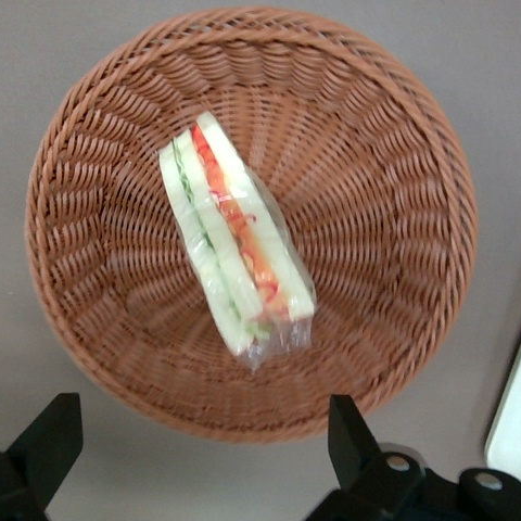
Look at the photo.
Ignoring sideways offset, the basket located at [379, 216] is ahead of the fingertips along the gripper's axis by 150mm.
Aligning the claw with the sandwich in the gripper's frame takes 10mm to the right and 48mm up.
The alignment correction needed for the basket in the gripper's own frame is 113mm to the right and 64mm up.
The approach depth from the fingertips to the sandwich is about 66mm.
